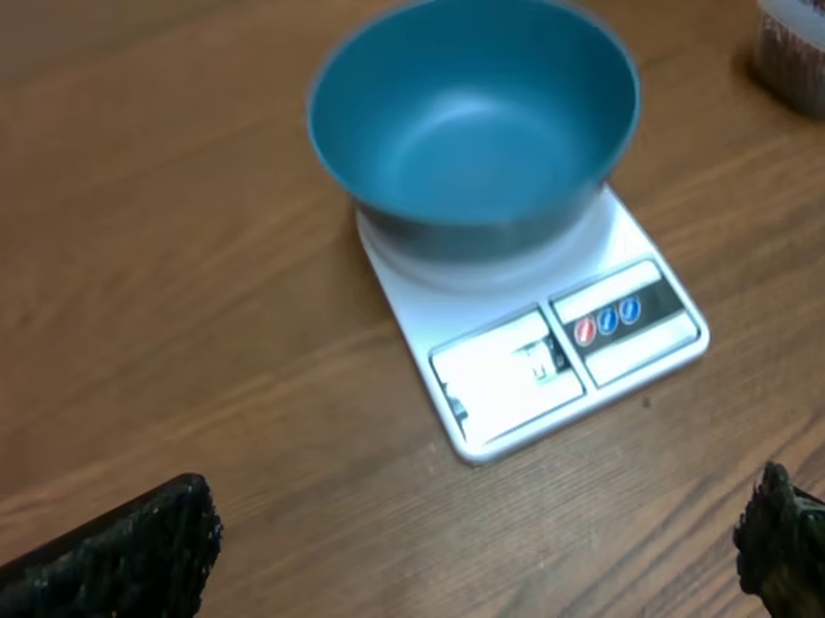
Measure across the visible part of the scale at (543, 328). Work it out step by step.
True size ≈ 15.4 cm
Edges: (408, 345), (646, 234)
Size in the image = √((646 - 408)² + (345 - 234)²) = 263 px
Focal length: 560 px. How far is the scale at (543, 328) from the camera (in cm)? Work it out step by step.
Depth = focal length · true size / size in the image = 560 · 15.4 / 263 = 32.8 cm
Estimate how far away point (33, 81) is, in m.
0.471
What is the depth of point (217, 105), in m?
0.443
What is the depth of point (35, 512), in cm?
29.4
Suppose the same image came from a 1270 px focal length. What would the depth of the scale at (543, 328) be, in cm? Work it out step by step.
Depth = focal length · true size / size in the image = 1270 · 15.4 / 263 = 74.4 cm
